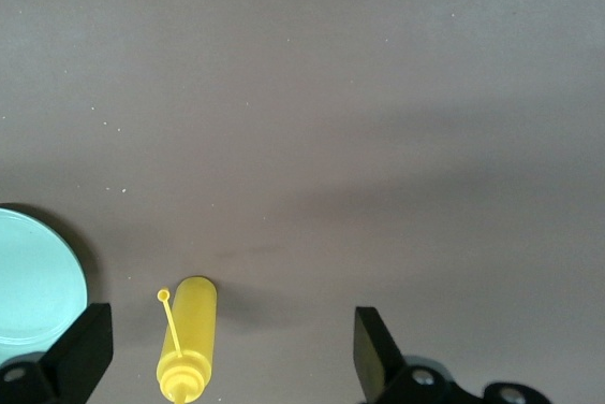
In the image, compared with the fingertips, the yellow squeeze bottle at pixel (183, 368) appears lower.
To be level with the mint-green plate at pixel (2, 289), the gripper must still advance 31.1 centimeters.
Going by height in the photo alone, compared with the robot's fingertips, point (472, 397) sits lower.
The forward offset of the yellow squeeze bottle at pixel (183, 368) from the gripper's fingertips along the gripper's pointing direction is 17.1 centimeters.
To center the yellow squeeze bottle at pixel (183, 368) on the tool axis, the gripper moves 5.5 centimeters left and 13.4 centimeters down.
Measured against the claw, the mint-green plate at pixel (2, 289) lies left.
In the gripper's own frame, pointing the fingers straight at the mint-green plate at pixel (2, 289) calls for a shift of 29.4 centimeters left and 12.6 centimeters down.
